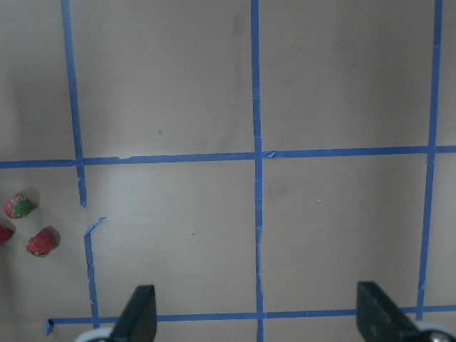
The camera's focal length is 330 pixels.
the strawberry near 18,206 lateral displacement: left: 11.5 inches
